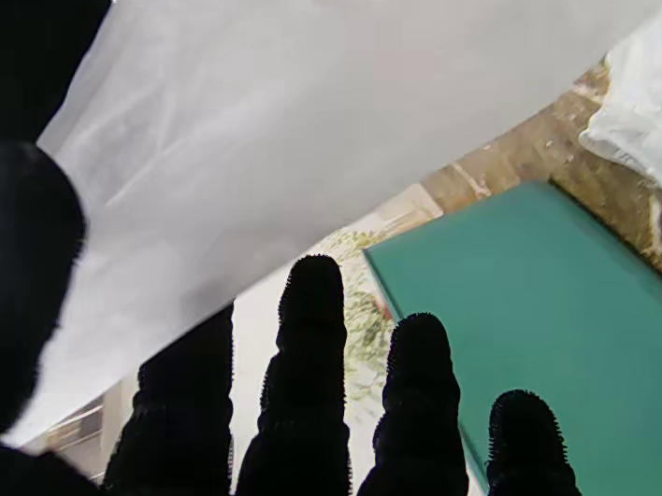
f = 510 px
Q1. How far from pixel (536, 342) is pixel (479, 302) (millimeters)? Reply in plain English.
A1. roughly 41mm

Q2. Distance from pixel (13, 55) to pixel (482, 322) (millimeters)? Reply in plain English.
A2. Estimated: 281mm.

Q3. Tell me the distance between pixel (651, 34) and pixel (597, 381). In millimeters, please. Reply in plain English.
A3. Roughly 169mm in a straight line.

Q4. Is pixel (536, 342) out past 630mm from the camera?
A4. no

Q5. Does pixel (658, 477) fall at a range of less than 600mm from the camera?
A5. yes

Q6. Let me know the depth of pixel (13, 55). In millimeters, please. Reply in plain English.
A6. About 162mm.

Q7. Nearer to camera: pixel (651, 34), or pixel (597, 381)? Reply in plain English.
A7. Closer: pixel (651, 34)

